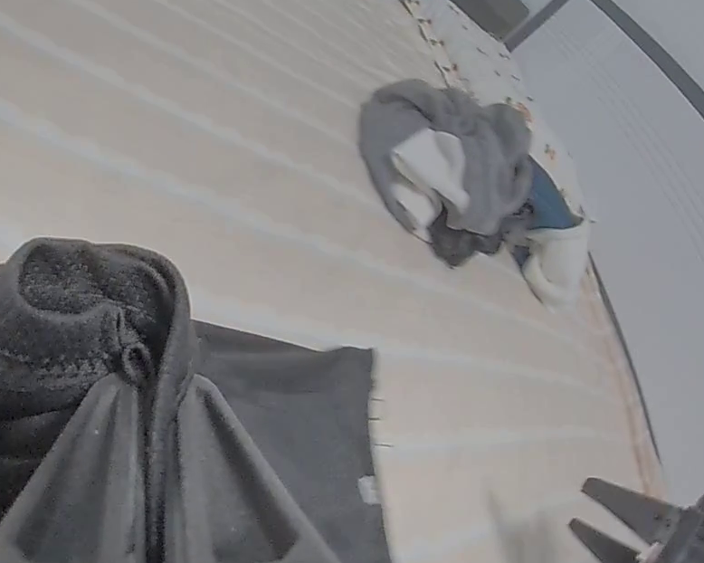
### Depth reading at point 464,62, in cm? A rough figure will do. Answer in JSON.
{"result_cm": 105}

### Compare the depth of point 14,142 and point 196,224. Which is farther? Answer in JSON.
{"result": "point 196,224"}

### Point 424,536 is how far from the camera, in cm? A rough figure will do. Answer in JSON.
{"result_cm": 36}

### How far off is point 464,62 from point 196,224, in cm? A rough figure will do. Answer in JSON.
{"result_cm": 95}

